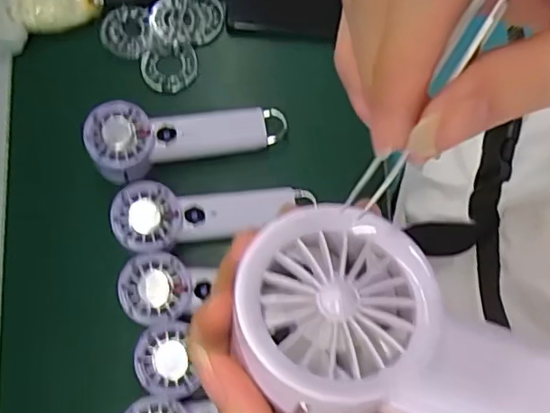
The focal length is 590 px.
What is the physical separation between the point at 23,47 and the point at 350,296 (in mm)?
577

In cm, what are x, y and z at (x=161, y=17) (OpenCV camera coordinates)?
(-12.2, -20.2, 63.3)

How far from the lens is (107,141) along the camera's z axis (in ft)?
1.821

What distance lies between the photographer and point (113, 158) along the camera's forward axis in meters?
0.555

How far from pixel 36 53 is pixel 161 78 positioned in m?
0.145

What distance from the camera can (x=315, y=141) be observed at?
0.741 metres

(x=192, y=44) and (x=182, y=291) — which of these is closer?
(x=182, y=291)

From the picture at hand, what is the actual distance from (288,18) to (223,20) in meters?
0.086

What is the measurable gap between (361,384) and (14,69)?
619 mm

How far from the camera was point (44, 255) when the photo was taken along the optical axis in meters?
0.797

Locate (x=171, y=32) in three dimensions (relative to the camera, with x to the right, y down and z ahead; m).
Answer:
(-0.111, -0.185, 0.631)

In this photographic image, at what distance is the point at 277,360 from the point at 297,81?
0.560m

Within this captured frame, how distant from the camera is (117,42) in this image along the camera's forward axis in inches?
24.89

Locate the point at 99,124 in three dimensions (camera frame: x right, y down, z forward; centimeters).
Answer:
(-16.6, -7.8, 56.0)

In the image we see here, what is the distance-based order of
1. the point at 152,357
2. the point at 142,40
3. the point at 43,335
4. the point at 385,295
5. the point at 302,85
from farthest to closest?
1. the point at 43,335
2. the point at 302,85
3. the point at 142,40
4. the point at 152,357
5. the point at 385,295

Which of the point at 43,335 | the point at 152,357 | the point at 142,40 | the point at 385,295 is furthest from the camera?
the point at 43,335

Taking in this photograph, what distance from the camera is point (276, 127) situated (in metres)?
0.615

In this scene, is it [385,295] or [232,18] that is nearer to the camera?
[385,295]

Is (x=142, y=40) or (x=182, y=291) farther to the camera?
(x=142, y=40)

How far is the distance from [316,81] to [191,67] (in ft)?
0.491

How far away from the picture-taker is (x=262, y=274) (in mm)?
182

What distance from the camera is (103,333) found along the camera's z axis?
84.3cm

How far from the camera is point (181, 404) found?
20.45 inches
